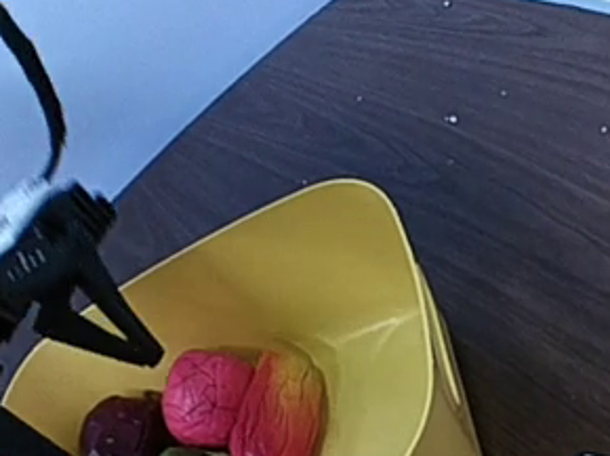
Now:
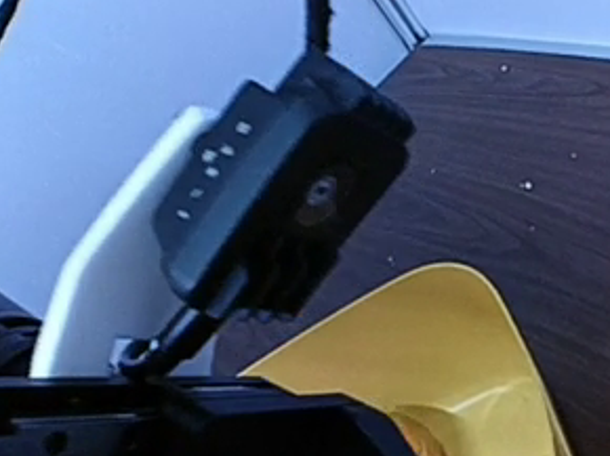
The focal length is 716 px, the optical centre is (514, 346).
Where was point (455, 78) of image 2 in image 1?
[395, 10]
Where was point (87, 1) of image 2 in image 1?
out of view
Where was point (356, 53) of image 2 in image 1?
out of view
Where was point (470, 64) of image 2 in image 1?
out of view
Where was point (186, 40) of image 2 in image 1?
out of view
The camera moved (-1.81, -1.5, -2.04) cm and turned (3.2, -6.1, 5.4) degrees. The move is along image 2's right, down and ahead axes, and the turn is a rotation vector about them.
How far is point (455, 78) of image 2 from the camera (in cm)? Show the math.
In image 1: (395, 10)
Lens distortion: too large to triangulate
Depth by eye ≈ 77.8 cm
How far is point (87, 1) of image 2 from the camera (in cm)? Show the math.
In image 1: out of view, so can't triangulate
Depth by eye ≈ 63.3 cm
